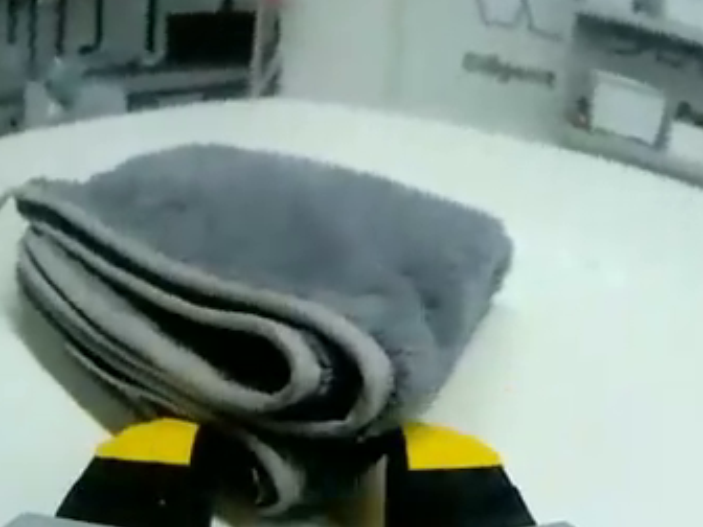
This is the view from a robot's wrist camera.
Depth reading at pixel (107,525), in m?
Approximately 0.063 m.

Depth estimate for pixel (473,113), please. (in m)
Close to 2.396 m.

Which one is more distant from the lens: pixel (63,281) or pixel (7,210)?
Pixel (7,210), by depth.

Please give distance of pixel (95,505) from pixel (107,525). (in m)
Close to 0.007 m.

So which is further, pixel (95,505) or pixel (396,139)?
It would be pixel (396,139).

